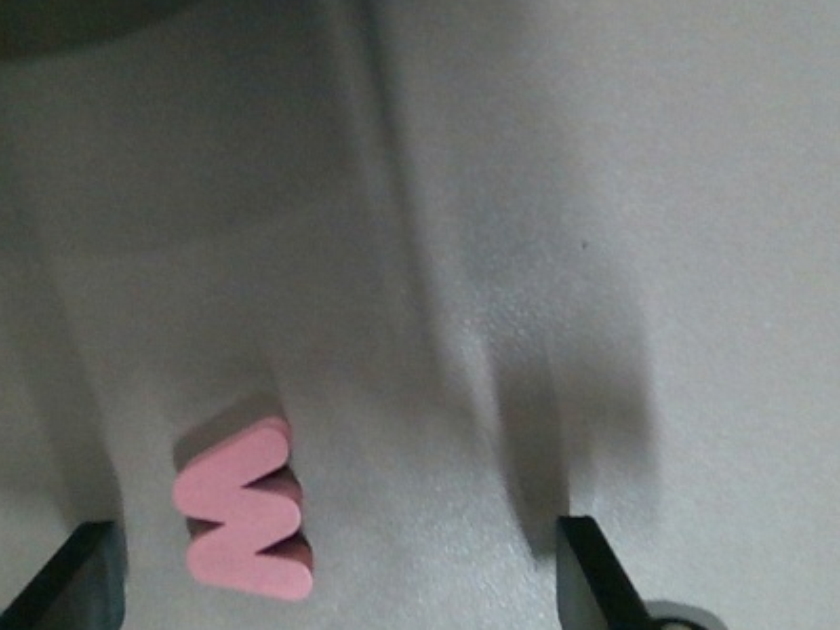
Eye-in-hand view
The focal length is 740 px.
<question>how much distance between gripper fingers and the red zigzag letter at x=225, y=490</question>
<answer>3.3 cm</answer>
